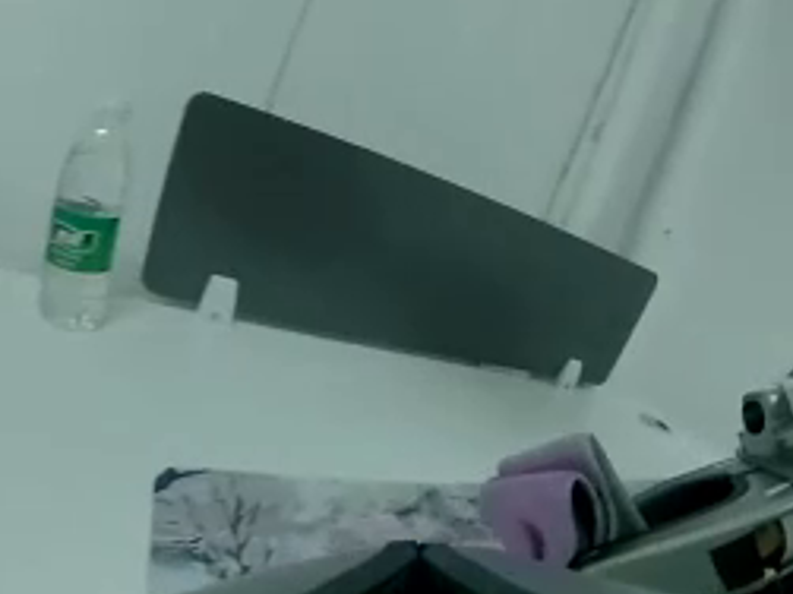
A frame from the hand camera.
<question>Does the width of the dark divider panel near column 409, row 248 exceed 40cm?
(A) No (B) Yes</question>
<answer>A</answer>
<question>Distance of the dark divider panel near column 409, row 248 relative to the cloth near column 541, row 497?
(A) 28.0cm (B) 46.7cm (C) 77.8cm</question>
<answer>B</answer>
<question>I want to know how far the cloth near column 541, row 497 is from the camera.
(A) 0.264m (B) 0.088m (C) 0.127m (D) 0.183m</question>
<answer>D</answer>
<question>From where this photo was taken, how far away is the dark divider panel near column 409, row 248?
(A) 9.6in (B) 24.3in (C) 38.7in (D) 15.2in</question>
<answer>B</answer>
